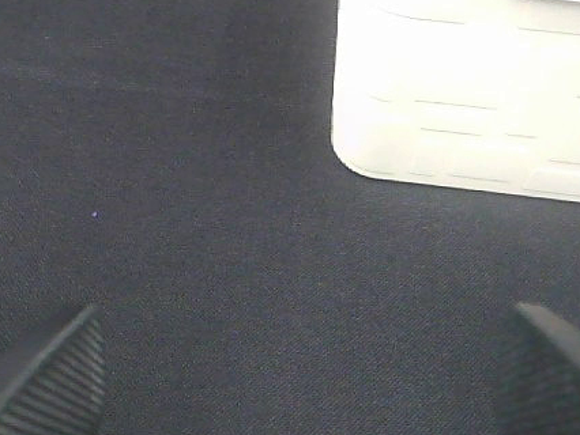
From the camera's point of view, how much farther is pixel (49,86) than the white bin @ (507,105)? 4.4 in
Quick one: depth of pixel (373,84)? 14.5 in
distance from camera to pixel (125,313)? 15.1 in
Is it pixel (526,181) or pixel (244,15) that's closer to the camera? pixel (526,181)
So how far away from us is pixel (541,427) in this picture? 4.2 in
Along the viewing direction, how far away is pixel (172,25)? 20.5 in
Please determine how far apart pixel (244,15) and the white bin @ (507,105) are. 9.7 in
